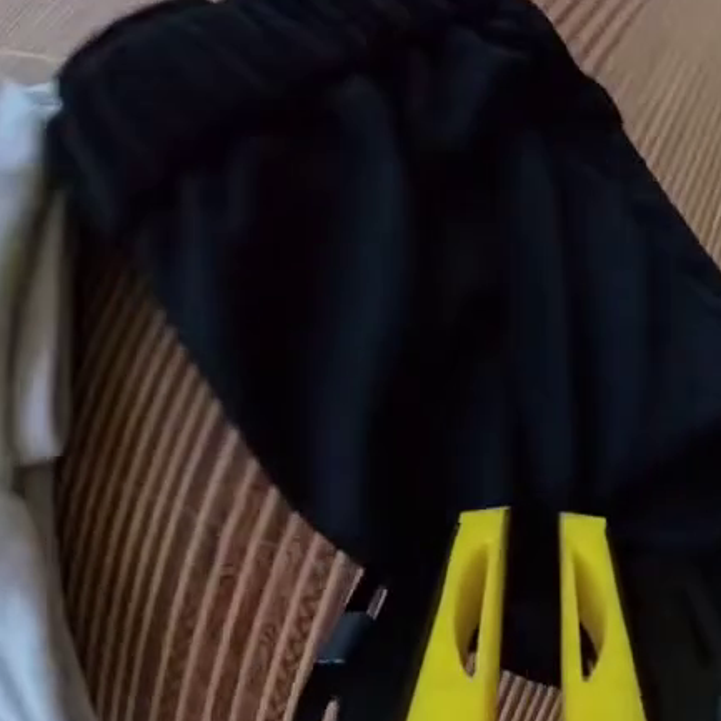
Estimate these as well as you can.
pixel (x=165, y=498) distance from viewpoint	219 mm.
range pixel (x=167, y=527) to pixel (x=223, y=680)	82 mm.
camera range to pixel (x=223, y=680)	206 mm.
depth at pixel (x=167, y=527)	217 mm.
depth of pixel (x=157, y=392)	227 mm.
more distant: pixel (x=690, y=122) or pixel (x=167, y=352)	Pixel (x=690, y=122).
camera range to pixel (x=140, y=493)	218 mm.
